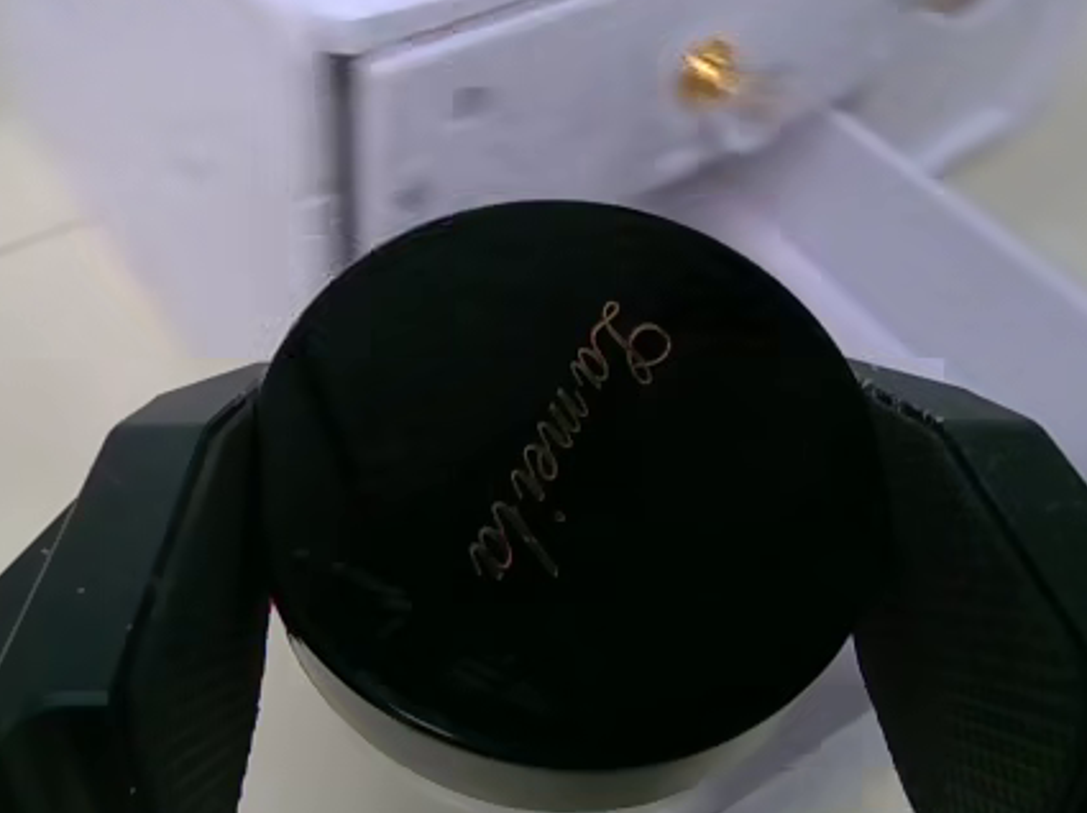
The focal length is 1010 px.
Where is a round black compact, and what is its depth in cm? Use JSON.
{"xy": [574, 494], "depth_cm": 7.6}
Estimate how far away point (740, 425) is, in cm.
7.9
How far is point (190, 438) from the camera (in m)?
0.076
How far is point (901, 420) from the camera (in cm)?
7.9
